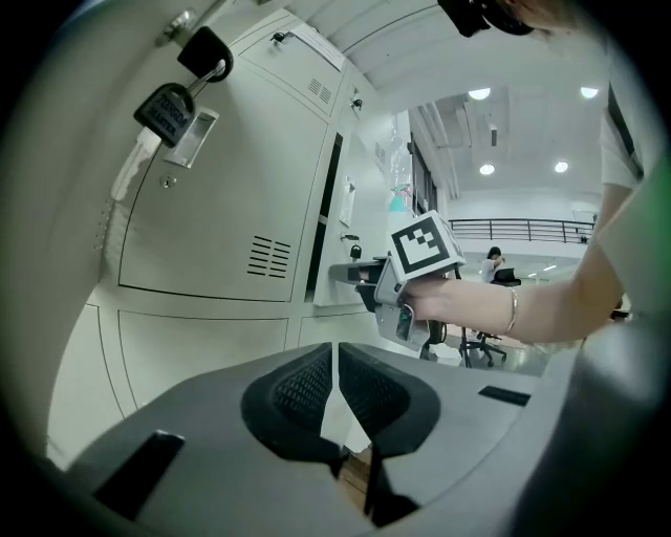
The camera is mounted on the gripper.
How far does point (223, 303) lie from the point of view of this shot? Report lengths in m. Answer: 0.205 m
Now find how far point (462, 292) is from point (223, 303). Report lengths in m. Answer: 0.325 m
whats closer to the camera point (285, 208) or point (462, 292) Answer: point (462, 292)
How far is point (203, 246) to point (285, 208)? Report lengths in m. Answer: 0.149 m
In terms of depth, which comes first from the camera: point (338, 327) or point (203, 246)? Answer: point (203, 246)
